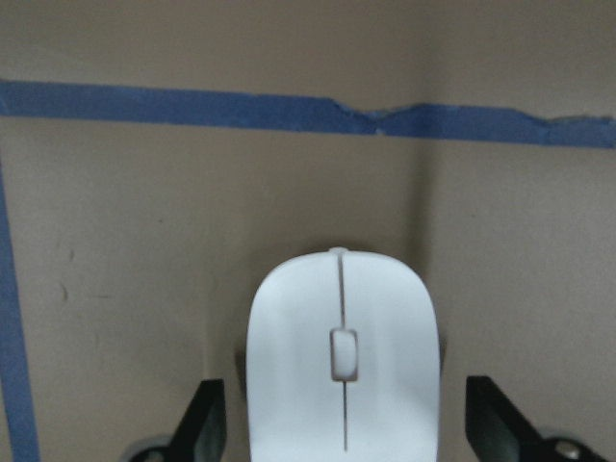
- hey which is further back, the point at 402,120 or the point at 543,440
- The point at 402,120
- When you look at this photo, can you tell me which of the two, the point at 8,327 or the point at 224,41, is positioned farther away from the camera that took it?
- The point at 8,327
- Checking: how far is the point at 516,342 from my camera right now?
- About 6.0 inches
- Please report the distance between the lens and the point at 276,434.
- About 5.1 inches
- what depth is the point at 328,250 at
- About 5.6 inches
